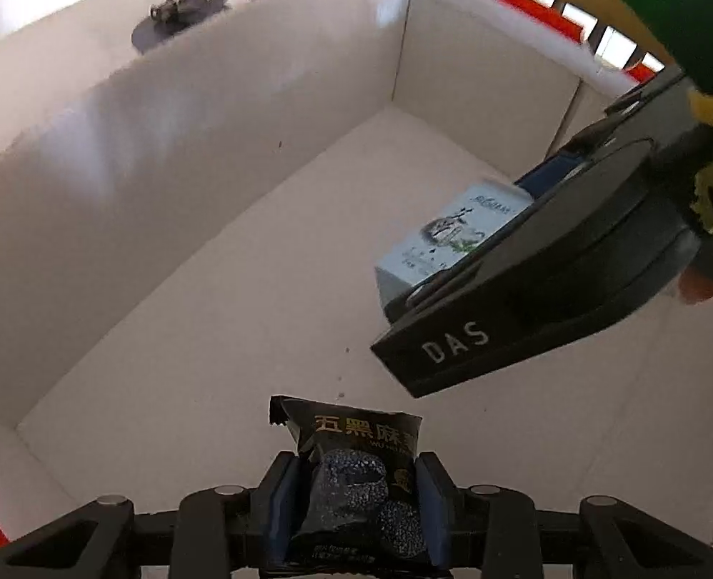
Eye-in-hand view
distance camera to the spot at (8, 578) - 2 in
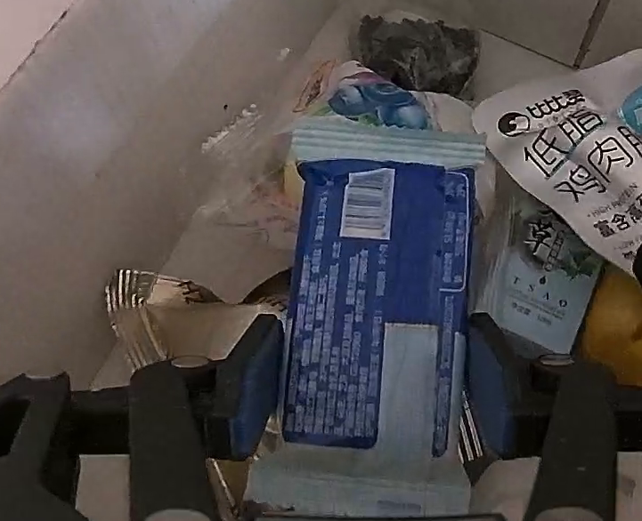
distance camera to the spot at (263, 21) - 8 in
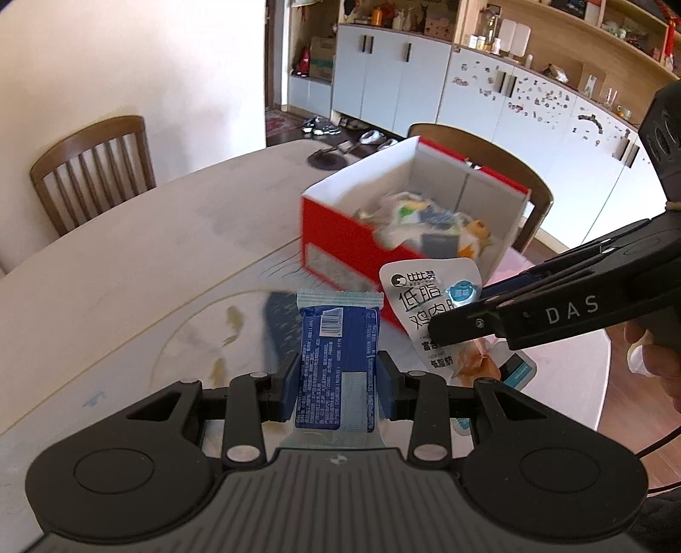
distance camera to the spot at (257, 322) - 14 in
